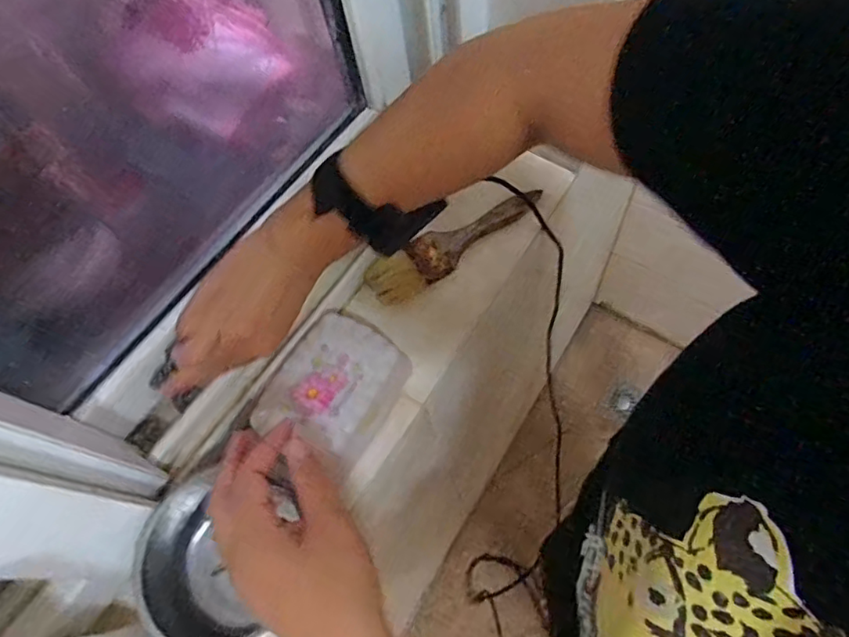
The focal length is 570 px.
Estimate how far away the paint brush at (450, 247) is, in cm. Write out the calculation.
Edges: (368, 288), (541, 195)
True size parallel to the image plane ≈ 18.0 cm
Size in pixels = sqrt((541 - 368)^2 + (288 - 195)^2) = 196 px
Distance = focal length * true size / size in pixels = 570 * 18.0 / 196 = 52.3 cm
